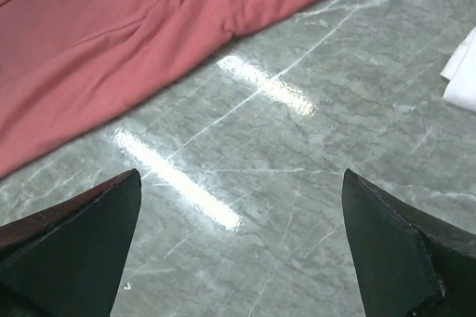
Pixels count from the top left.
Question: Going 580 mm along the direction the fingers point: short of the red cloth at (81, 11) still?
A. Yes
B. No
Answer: B

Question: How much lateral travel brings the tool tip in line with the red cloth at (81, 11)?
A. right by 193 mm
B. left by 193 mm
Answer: B

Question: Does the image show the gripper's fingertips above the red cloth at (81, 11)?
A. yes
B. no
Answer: B

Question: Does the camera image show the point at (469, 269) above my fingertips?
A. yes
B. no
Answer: B

